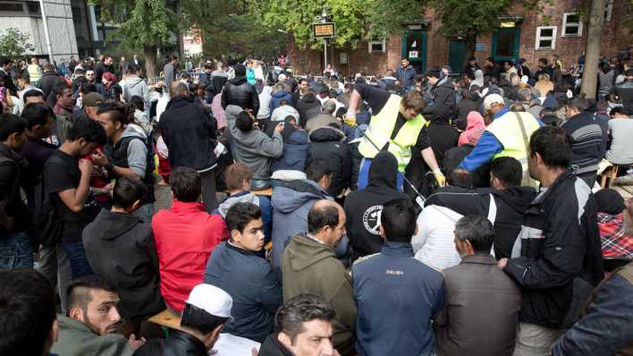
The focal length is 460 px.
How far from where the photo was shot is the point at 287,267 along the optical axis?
2895 millimetres

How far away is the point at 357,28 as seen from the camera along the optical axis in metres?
22.8

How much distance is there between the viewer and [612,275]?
215 centimetres

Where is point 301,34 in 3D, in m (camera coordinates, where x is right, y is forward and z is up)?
(-0.75, 23.41, 7.32)

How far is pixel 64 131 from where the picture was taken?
5.93 m

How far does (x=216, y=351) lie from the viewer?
278cm

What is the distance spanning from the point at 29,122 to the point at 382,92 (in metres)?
3.43

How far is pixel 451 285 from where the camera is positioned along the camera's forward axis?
9.05 feet

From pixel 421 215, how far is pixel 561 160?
1.03 metres

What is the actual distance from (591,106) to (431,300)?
5.05 meters

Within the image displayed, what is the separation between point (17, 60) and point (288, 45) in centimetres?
1327

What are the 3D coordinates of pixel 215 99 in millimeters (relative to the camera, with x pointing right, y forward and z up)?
(-2031, 9188, 1566)

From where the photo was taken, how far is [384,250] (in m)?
2.70

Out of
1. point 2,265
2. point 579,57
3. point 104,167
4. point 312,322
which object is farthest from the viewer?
point 579,57

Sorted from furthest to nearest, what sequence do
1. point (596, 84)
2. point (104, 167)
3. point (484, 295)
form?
point (596, 84) > point (104, 167) > point (484, 295)

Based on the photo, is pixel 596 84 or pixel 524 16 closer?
pixel 596 84

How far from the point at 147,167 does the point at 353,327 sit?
2.96 meters

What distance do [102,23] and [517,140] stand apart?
30.9 metres

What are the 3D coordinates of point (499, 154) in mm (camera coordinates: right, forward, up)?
(1707, 4285, 221)

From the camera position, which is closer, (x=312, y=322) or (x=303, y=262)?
(x=312, y=322)

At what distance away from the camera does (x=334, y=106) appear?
7.81 m

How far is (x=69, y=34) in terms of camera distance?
26.6 metres

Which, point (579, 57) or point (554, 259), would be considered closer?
point (554, 259)
